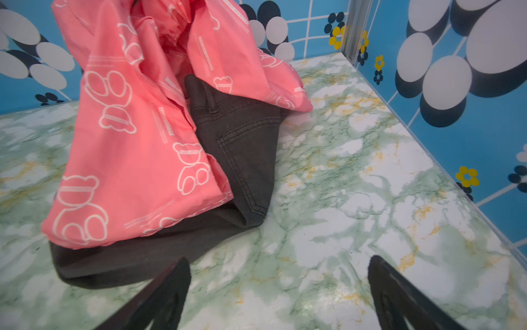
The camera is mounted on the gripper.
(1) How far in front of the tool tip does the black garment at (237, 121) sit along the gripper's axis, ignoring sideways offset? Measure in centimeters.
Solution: approximately 19.3 cm
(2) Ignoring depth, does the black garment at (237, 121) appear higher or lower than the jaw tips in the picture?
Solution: higher
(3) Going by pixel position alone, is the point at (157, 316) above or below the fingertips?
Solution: below
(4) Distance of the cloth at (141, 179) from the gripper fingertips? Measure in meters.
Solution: approximately 0.179 m
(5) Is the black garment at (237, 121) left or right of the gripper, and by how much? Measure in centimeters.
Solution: 5.2 cm to the left
